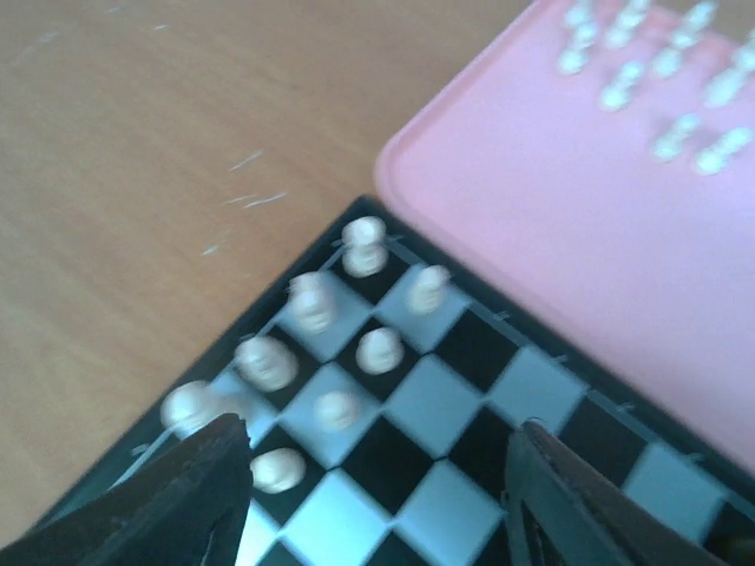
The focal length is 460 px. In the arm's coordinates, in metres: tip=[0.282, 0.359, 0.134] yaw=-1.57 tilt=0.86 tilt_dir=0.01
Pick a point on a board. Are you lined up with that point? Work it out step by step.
Board: pixel (402, 488)
Going straight down, the gripper lands at: (387, 463)
Error right in the picture ≈ 0.006 m
Error up in the picture ≈ -0.009 m
Picture right, in the arm's axes = (cos(yaw), sin(yaw)) = (cos(-1.57), sin(-1.57)) = (0.001, -1.000)
Picture up, in the arm's axes = (-sin(yaw), cos(yaw)) = (1.000, 0.001)
Move = error right × picture right + error up × picture up = 0.006 × (0.001, -1.000) + (-0.009) × (1.000, 0.001) = (-0.009, -0.006) m
New position = tip + move = (0.282, 0.359) + (-0.009, -0.006) = (0.273, 0.353) m
Length of the move = √((-0.009)² + (-0.006)²) = 0.011 m
Lined up (within 0.02 m)? 0.011 < 0.02, so yes
